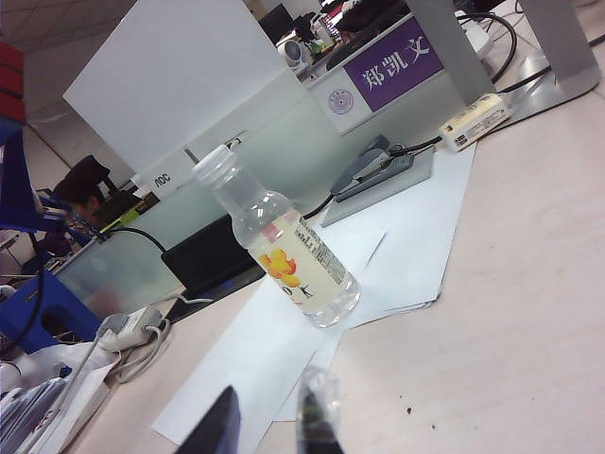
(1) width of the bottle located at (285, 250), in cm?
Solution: Close to 6.0 centimetres.
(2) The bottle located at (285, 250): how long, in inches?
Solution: 8.0 inches or so.
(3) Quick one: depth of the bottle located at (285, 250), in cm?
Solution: It's about 39.7 centimetres away.
